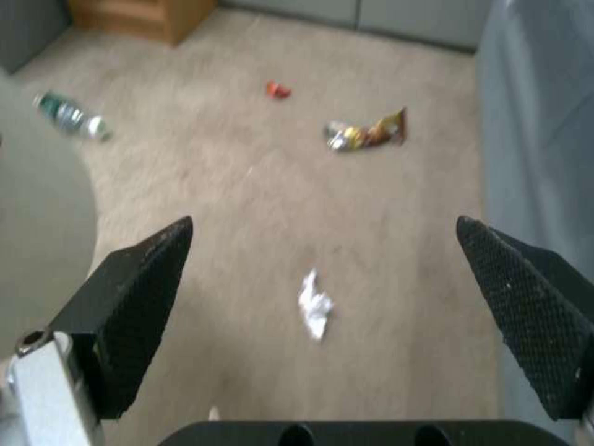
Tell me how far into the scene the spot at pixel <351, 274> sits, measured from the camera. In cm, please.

Roughly 51.8 cm from the viewpoint.

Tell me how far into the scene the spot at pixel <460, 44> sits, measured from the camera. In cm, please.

Roughly 99.3 cm from the viewpoint.

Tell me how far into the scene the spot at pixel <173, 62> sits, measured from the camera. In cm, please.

Roughly 94.1 cm from the viewpoint.

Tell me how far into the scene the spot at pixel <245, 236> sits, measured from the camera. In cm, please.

Roughly 56.1 cm from the viewpoint.

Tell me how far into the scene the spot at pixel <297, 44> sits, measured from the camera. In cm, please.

Roughly 99.6 cm from the viewpoint.

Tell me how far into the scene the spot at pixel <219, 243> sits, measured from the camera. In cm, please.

Roughly 55.2 cm from the viewpoint.

